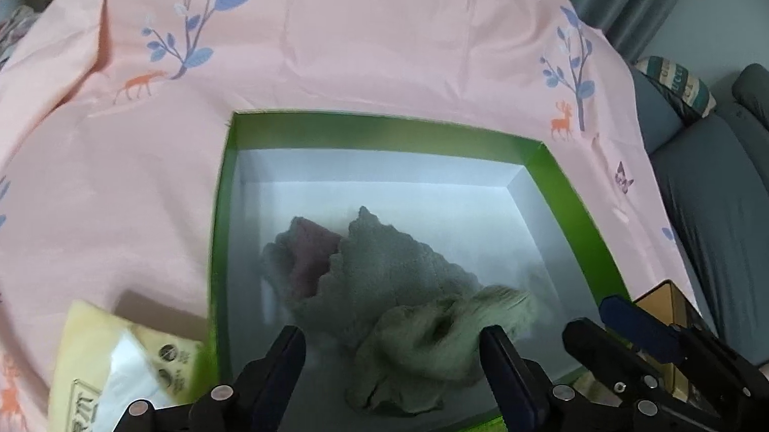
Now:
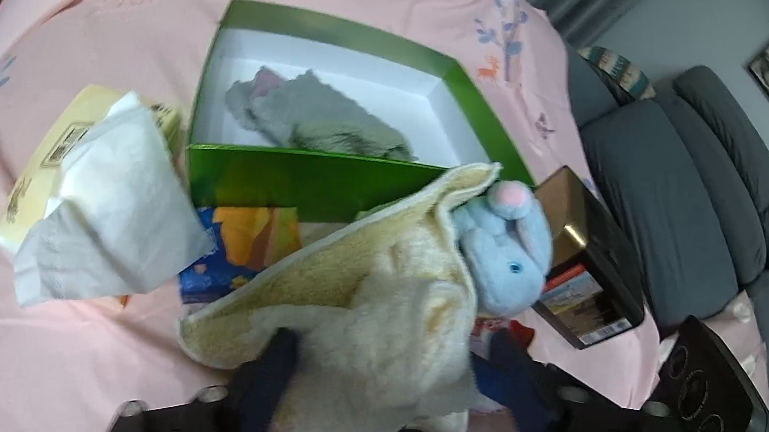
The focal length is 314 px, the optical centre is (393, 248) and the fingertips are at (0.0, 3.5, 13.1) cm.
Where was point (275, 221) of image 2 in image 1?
out of view
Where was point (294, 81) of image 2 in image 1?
[343, 239]
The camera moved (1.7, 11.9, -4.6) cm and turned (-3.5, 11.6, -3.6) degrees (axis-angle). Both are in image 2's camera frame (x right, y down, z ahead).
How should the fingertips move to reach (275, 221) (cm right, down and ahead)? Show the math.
Same point in image 1: out of view, so can't triangulate
Depth ≈ 17.3 cm
Right of the camera ≈ -6.9 cm
Down from the camera ≈ -1.6 cm
From the fingertips = (right, down, depth) − fingertips = (-6.9, -1.6, 17.3) − (0.0, 3.5, 13.1) = (-6.9, -5.1, 4.2) cm
Between the fingers? no
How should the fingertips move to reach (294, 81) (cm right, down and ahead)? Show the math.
Same point in image 1: (343, 239)
Lens distortion: too large to triangulate
Depth ≈ 22.1 cm
Right of the camera ≈ -8.1 cm
Down from the camera ≈ -13.6 cm
From the fingertips = (right, down, depth) − fingertips = (-8.1, -13.6, 22.1) − (0.0, 3.5, 13.1) = (-8.1, -17.1, 9.0) cm
Between the fingers? no
